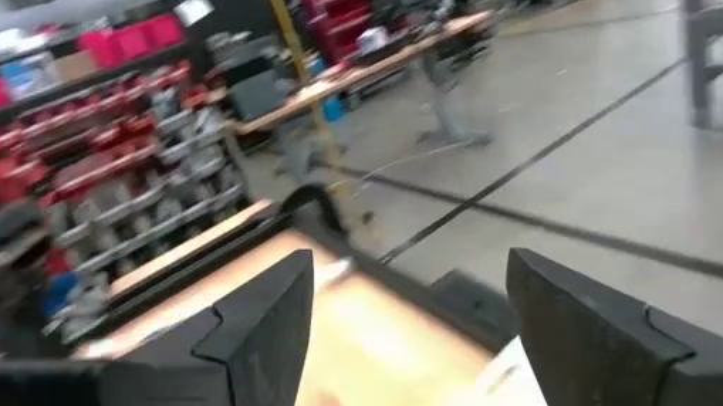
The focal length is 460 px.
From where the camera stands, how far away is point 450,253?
199.5 cm

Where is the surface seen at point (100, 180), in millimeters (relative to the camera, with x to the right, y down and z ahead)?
(-1134, -96, 1992)

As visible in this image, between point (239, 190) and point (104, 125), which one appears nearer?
point (104, 125)

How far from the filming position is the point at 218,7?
4701 mm

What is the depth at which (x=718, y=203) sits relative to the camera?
5.485 ft

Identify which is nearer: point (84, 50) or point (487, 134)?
point (84, 50)

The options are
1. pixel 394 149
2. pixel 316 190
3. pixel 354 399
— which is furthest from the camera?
pixel 394 149

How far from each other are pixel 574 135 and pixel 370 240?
1329mm

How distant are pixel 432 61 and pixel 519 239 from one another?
1.482m

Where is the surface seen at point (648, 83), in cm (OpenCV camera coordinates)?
(183.6, -76.8, 288.9)

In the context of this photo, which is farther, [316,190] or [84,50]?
[84,50]

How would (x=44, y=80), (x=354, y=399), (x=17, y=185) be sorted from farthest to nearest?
1. (x=17, y=185)
2. (x=44, y=80)
3. (x=354, y=399)

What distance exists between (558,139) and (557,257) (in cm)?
112.8

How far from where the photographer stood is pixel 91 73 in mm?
1909

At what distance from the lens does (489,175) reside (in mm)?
2525

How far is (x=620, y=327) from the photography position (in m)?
0.067

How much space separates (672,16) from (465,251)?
139.79 inches

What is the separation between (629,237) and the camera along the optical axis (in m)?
1.678

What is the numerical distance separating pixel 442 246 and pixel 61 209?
165.6 centimetres

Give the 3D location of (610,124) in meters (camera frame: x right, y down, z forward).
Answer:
(1.403, -0.445, 2.562)

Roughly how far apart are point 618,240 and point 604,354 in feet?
6.117

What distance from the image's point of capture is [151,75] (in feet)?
6.554

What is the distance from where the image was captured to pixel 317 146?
3776 mm
